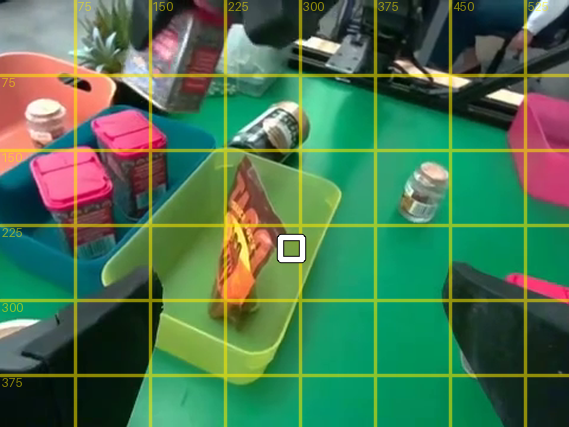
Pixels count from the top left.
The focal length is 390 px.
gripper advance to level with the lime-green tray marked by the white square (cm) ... 24.6
